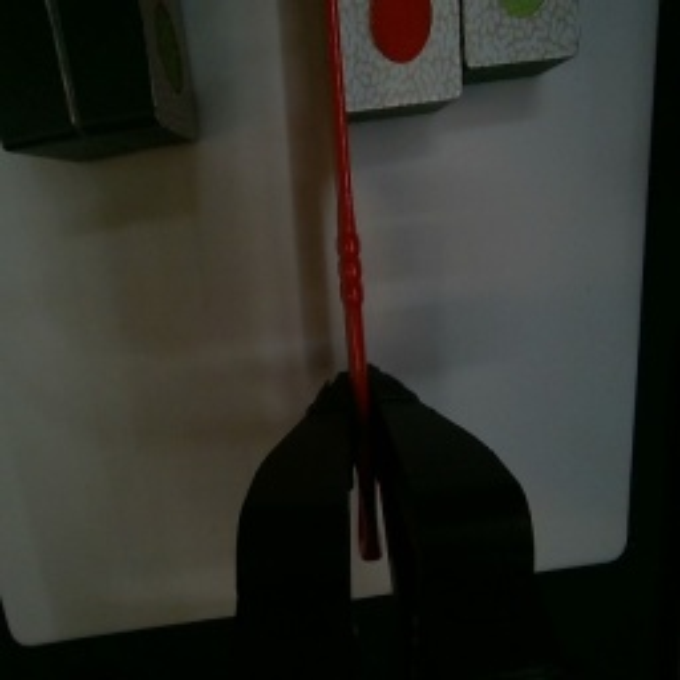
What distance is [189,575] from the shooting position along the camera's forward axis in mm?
175

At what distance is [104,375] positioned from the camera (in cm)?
15.7

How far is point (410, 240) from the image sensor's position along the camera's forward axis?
0.491 feet

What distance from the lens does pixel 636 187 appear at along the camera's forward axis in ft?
0.487

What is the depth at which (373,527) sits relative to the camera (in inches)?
4.53

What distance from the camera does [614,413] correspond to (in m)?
0.165

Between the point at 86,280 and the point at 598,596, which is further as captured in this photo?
the point at 598,596

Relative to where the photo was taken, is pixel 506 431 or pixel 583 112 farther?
pixel 506 431

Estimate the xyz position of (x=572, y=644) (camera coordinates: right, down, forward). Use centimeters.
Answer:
(10.5, 10.4, 18.8)

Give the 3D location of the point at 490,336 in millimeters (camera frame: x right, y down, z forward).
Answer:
(56, -1, 157)

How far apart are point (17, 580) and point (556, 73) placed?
0.842 ft

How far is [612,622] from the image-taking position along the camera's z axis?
7.33 inches

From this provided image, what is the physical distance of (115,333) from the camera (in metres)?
0.154

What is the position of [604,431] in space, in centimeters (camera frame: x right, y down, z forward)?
(10.6, 2.8, 16.7)

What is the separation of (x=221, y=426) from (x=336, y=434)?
8.0 centimetres

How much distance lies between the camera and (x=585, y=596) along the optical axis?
183 mm

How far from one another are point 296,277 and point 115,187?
2.62 inches

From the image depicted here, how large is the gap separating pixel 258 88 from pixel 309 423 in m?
0.089

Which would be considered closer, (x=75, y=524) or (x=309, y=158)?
(x=309, y=158)

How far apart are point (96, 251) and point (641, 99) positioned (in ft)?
0.641

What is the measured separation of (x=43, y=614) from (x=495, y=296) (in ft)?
0.697
